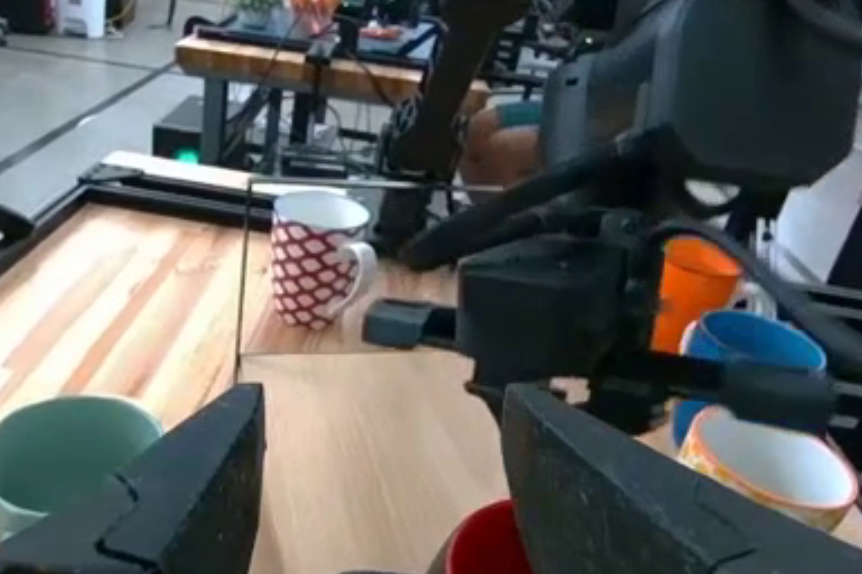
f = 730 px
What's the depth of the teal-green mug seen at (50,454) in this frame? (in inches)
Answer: 15.1 in
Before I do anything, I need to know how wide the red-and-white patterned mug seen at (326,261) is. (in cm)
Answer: 9.0 cm
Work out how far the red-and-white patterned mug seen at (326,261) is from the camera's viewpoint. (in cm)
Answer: 62.2 cm
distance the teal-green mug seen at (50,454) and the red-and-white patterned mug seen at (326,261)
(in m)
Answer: 0.301 m
